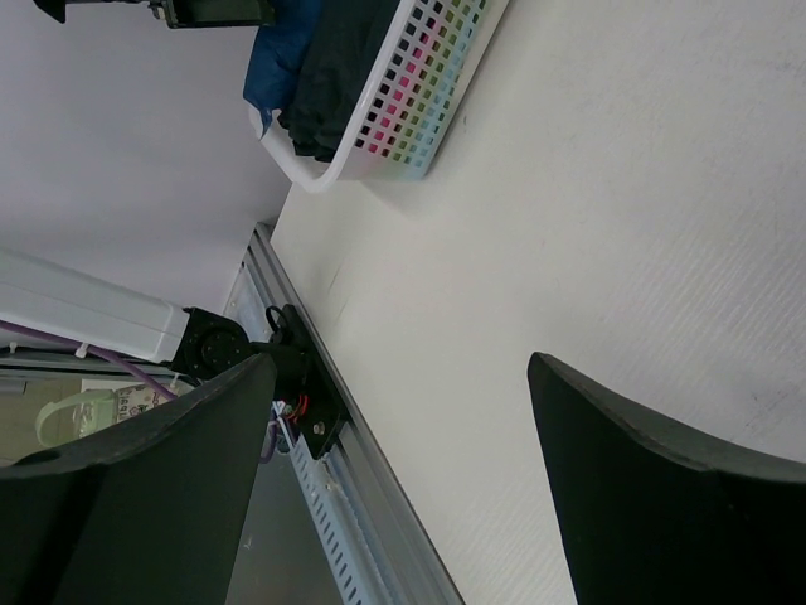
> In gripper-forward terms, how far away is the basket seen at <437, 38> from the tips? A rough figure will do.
Something like 29 centimetres.
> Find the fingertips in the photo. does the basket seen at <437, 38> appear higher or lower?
The basket seen at <437, 38> is higher in the photo.
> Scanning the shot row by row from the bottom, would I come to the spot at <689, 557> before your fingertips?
Yes.
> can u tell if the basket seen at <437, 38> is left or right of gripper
Hmm, right.
